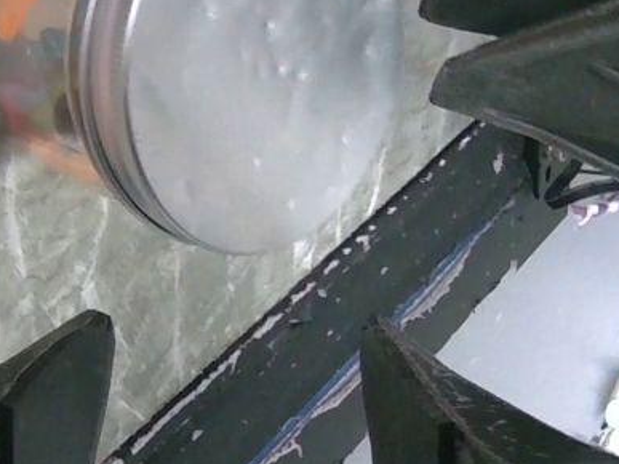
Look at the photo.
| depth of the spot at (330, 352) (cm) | 32 |
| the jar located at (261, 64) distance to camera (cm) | 14 |
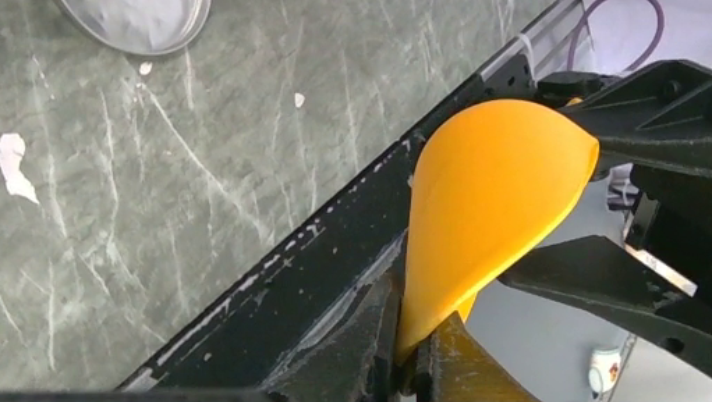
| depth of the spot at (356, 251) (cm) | 46 |
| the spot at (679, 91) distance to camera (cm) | 22 |
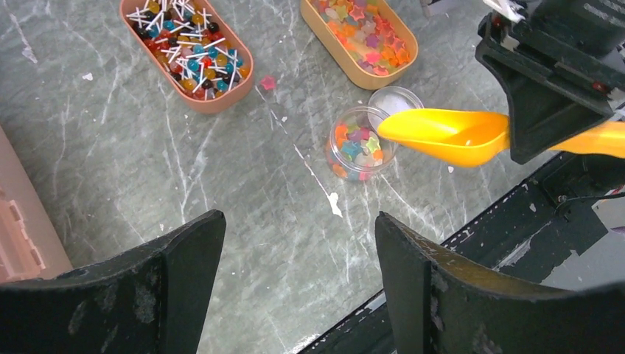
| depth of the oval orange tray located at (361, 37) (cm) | 47 |
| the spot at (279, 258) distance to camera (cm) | 39 |
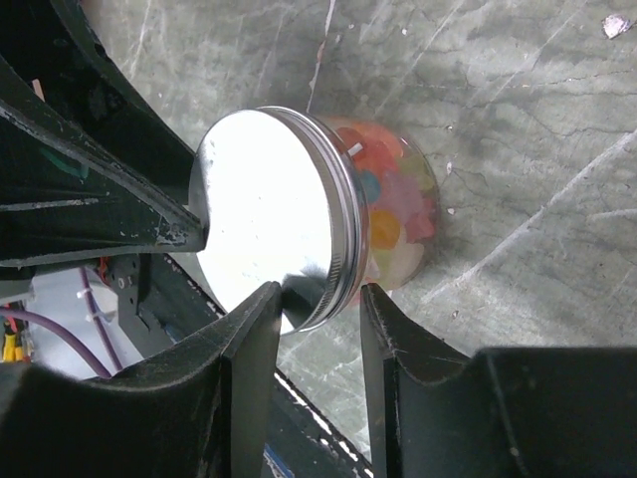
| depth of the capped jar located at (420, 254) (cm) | 18 |
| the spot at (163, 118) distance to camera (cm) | 32 |
